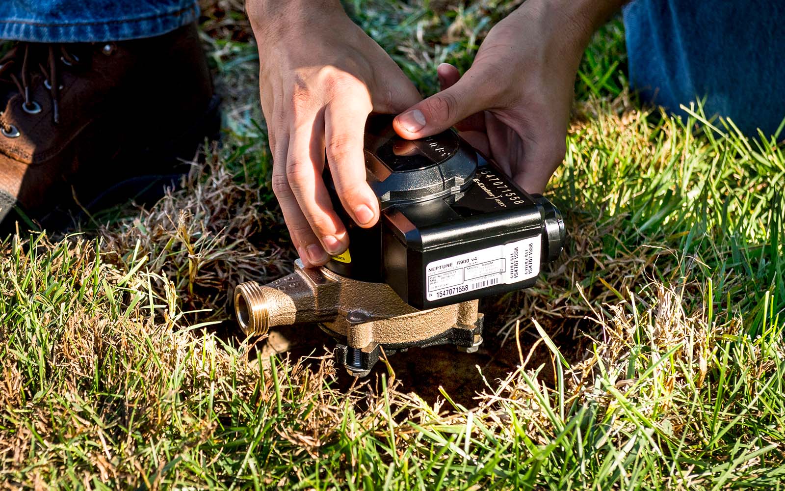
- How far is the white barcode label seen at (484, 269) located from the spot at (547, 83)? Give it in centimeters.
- approximately 14.1 centimeters
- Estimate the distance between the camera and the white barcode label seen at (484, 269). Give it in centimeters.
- approximately 55.1 centimeters
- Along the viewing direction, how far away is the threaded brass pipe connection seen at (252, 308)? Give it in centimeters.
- approximately 59.4 centimeters
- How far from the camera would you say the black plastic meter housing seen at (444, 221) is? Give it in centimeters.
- approximately 54.0 centimeters
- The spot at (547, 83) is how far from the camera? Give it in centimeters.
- approximately 63.7 centimeters
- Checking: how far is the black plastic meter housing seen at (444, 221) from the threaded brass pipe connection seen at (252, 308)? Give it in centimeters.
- approximately 12.2 centimeters
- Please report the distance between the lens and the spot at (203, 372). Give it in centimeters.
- approximately 56.6 centimeters
